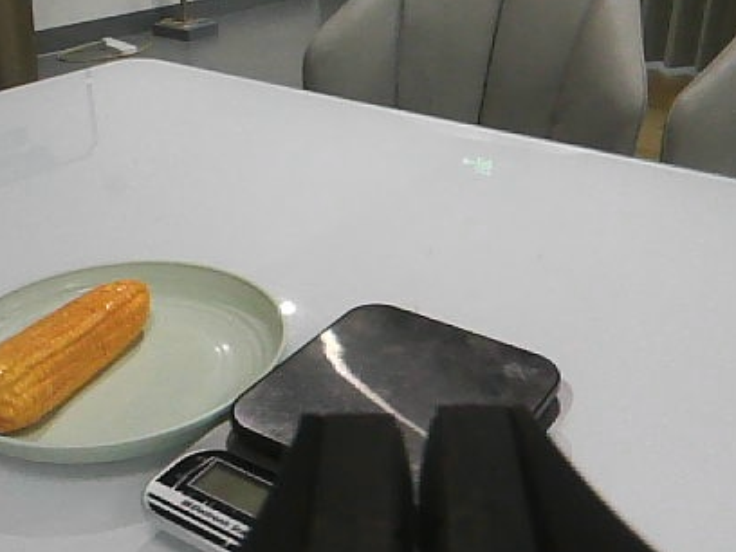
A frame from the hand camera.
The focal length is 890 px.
- Determine whether pixel column 78, row 314 is positioned at a distance of less than 10 inches from the camera.
= nope
- Pixel column 731, row 248 vs pixel column 165, row 89, which is nearer the lens?
= pixel column 731, row 248
- In terms of distance to the camera, which is greater: pixel column 58, row 507 or pixel column 563, row 27?
= pixel column 563, row 27
- Find which of pixel column 666, row 260 and pixel column 138, row 428 lies farther from the camera.
= pixel column 666, row 260
- What's the as-the-crow-flies distance from pixel column 563, row 27 to pixel column 666, row 260 (inches)? Number only.
= 22.4
- Q: distance between pixel column 78, row 314 and pixel column 138, row 428 (inches)? Number only.
= 3.2
